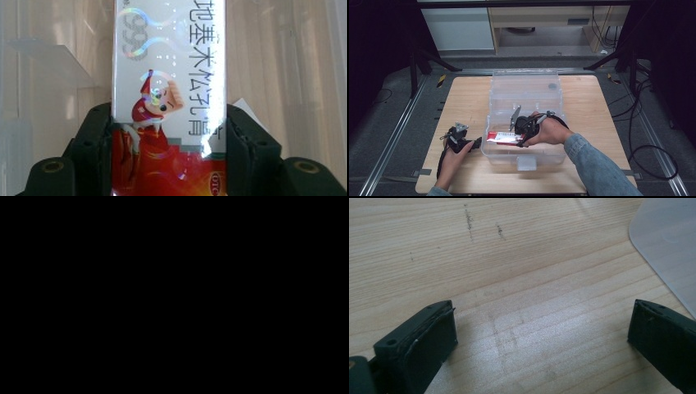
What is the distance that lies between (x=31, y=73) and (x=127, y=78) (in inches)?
5.24

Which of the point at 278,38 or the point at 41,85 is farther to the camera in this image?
the point at 278,38

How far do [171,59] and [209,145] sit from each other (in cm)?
3.3

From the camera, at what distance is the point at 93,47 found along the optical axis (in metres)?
0.194

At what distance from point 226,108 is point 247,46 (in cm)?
13.2

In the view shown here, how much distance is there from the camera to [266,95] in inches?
8.18

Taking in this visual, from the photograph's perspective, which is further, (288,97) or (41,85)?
(288,97)

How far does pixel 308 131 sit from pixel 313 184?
0.527 feet

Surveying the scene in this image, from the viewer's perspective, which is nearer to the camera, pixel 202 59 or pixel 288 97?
pixel 202 59

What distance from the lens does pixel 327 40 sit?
8.70 inches

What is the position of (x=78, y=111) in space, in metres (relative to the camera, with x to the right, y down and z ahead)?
(-0.072, 0.010, 0.186)

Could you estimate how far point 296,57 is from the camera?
0.216 m

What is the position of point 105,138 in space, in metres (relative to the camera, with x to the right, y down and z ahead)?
(-0.022, 0.013, 0.079)

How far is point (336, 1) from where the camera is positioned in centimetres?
22.7

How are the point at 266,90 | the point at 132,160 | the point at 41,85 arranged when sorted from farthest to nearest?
the point at 266,90, the point at 41,85, the point at 132,160

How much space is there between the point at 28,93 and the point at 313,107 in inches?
8.62

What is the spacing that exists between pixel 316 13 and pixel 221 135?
184 mm

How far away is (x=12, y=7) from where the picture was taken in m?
0.189

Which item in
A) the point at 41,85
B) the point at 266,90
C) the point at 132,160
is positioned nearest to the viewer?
the point at 132,160

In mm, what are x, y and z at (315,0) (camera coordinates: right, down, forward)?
(114, -79, 225)

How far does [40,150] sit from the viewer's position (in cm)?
17.9

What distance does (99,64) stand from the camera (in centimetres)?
19.3

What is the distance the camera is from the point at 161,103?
9.0 cm
